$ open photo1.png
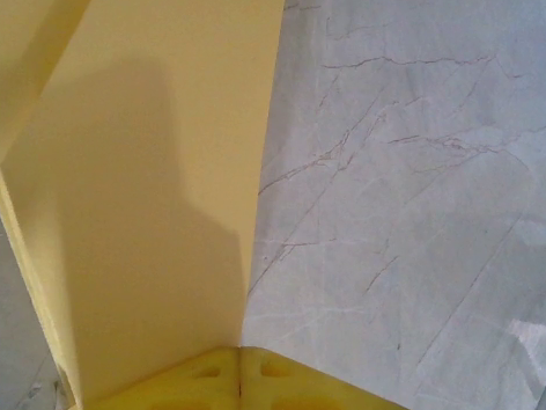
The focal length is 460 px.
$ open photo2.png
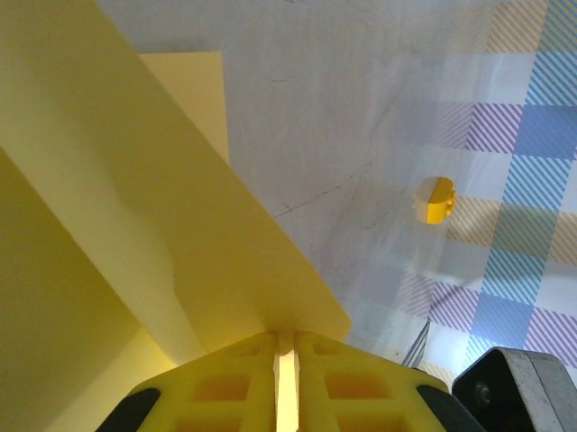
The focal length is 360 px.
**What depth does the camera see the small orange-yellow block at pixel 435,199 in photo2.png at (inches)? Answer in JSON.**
{"value_in": 17.1}

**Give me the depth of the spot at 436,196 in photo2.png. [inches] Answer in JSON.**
{"value_in": 17.3}

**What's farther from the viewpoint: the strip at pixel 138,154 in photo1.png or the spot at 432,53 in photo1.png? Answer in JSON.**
{"value": "spot at 432,53 in photo1.png"}

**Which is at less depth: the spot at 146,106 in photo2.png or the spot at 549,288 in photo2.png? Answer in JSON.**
{"value": "spot at 146,106 in photo2.png"}

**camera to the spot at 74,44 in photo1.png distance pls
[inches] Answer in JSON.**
{"value_in": 2.8}

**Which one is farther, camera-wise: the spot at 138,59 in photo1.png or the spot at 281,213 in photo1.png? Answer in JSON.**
{"value": "spot at 281,213 in photo1.png"}

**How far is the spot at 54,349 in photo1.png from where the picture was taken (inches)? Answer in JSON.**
{"value_in": 2.8}

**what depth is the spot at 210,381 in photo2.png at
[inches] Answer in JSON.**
{"value_in": 2.8}

